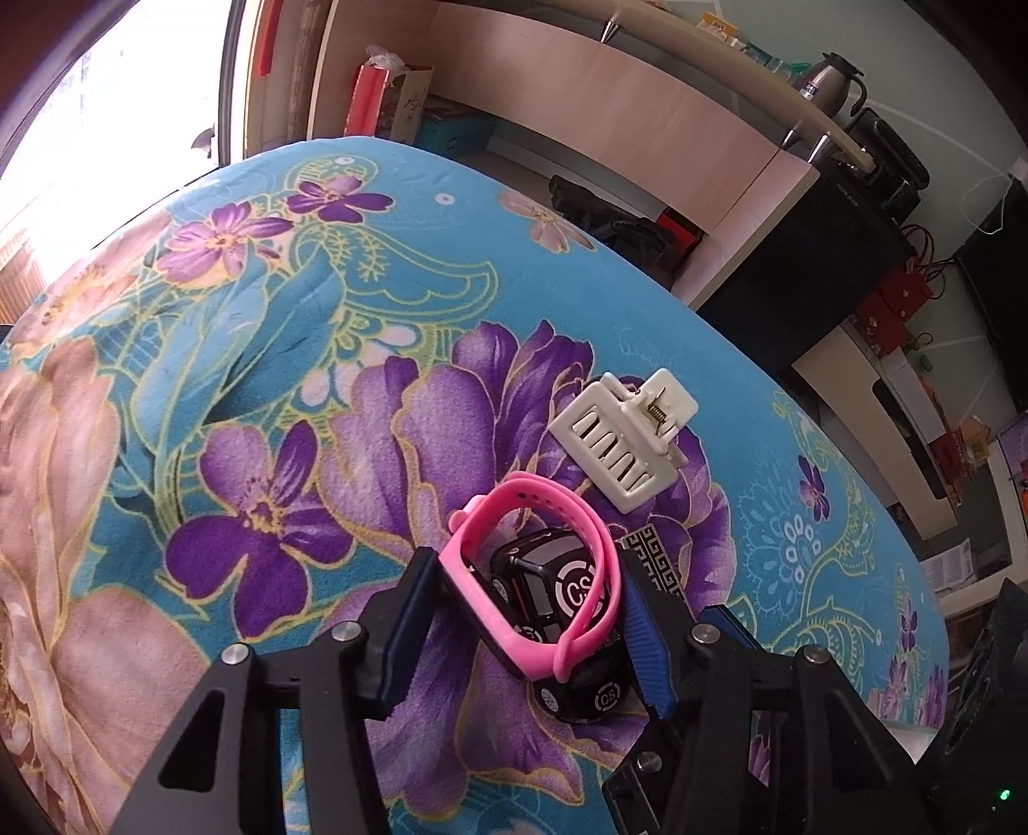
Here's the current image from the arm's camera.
Set the gripper width for the white clip at pixel 619,433: how wide is it?
Approx. 5.4 centimeters.
Using depth, how far is the pink wristband at pixel 519,491 from the white clip at pixel 619,433?
Approx. 5.2 centimeters.
Of the pink wristband at pixel 519,491 and the white clip at pixel 619,433, which sits deeper in the scene?
The white clip.
